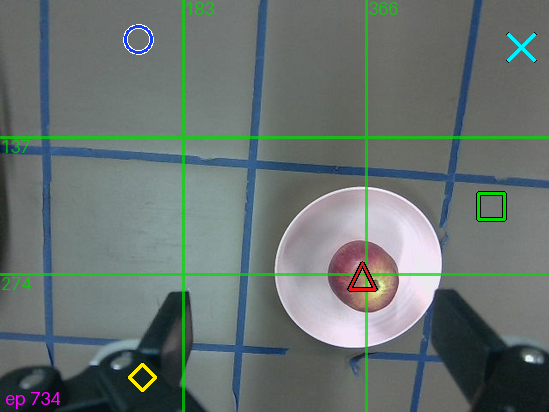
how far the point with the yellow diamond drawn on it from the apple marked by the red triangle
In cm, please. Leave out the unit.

34.9

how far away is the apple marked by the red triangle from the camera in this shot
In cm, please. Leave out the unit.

42.1

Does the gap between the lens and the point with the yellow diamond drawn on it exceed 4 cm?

yes

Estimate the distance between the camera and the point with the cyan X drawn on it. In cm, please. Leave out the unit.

45.8

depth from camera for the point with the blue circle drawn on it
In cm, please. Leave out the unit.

44.4

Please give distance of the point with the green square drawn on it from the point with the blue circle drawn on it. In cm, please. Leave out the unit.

45.8

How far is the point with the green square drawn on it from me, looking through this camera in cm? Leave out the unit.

49.0

